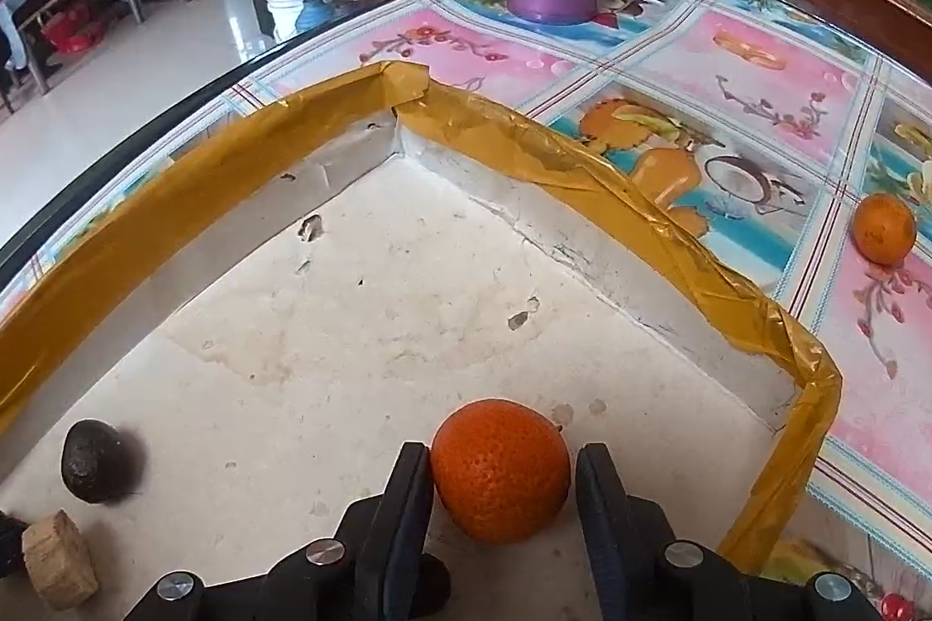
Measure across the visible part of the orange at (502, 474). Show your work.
Real size: about 3.4 cm
Endpoints: (490, 399), (514, 542)
Size in the image = sqrt((514 - 490)^2 + (542 - 399)^2) = 145 px
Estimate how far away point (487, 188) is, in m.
0.171
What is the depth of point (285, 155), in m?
0.160
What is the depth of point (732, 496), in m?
0.127
